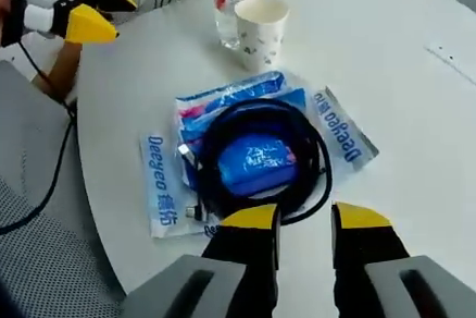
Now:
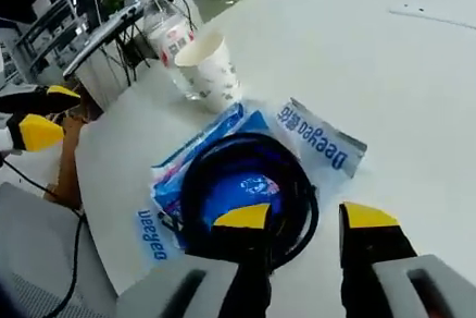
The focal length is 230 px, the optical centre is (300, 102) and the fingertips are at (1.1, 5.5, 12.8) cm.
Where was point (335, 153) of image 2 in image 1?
[351, 148]
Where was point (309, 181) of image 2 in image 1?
[325, 163]
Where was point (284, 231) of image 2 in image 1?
[291, 197]
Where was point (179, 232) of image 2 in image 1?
[195, 171]
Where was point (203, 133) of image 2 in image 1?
[237, 85]
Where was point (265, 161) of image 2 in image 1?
[290, 132]
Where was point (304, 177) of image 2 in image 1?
[323, 157]
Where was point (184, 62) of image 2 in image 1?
[242, 14]
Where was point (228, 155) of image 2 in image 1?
[262, 116]
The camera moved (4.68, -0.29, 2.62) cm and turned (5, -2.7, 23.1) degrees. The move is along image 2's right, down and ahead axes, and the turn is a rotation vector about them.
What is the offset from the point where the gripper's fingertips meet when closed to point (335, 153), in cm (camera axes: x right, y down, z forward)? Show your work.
Same point in image 1: (351, 148)
Lens distortion: small
Corrected for the turn = (351, 148) rotated by (-5, 2.7, -23.1) degrees = (382, 143)
Parallax in x = 382 - 335 = 47 px
Pixels from centre = 382 - 300 = 82 px
Depth = (focal length × move right - pixels from centre × move ahead) / parallax = (230 × 4.68 - 82 × 2.62) / 47 = (1076.4 - 214.84) / 47 = 861.56 / 47 = 18.3 cm
Right of the camera = (x - centre x) × depth / focal length = (335 - 300) × 18.3 / 230 = 2.8 cm
Down from the camera = (y - centre y) × depth / focal length = (153 - 102) × 18.3 / 230 = 4.1 cm
Offset = (right, down, depth) - fingertips = (2.8, 4.1, 18.3) - (1.1, 5.5, 12.8) = (1.7, -1.4, 5.5) cm
Would closing now pinch that exact spot? no
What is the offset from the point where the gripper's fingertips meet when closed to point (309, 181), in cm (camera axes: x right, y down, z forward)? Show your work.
Same point in image 1: (325, 163)
Lens distortion: small
Corrected for the turn = (325, 163) rotated by (-5, 2.7, -23.1) degrees = (363, 168)
Parallax in x = 363 - 309 = 54 px
Pixels from centre = 363 - 300 = 63 px
Depth = (focal length × move right - pixels from centre × move ahead) / parallax = (230 × 4.68 - 63 × 2.62) / 54 = (1076.4 - 165.06) / 54 = 911.34 / 54 = 16.9 cm
Right of the camera ≈ 0.6 cm
Down from the camera ≈ 6.1 cm
Offset = (right, down, depth) - fingertips = (0.6, 6.1, 16.9) - (1.1, 5.5, 12.8) = (-0.5, 0.6, 4.1) cm
Would closing now pinch that exact spot? no
